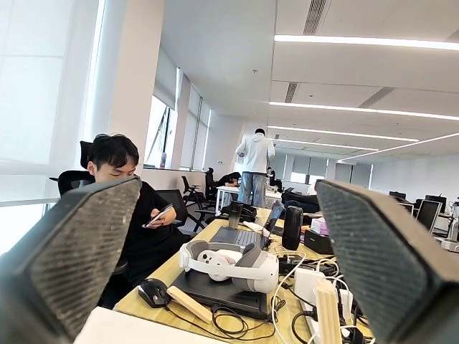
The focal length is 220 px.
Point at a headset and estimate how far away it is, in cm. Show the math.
Pixel: (254, 272)
Edge pixels: (179, 259), (277, 270)
Size in the image = √((277 − 179)² + (270 − 259)²) = 99 px
Actual size ≈ 28.2 cm
Depth = focal length × actual size / size in the image = 220 × 28.2 / 99 = 62.7 cm
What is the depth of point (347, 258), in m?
0.07
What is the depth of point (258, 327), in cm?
50.1
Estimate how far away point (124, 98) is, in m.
1.49
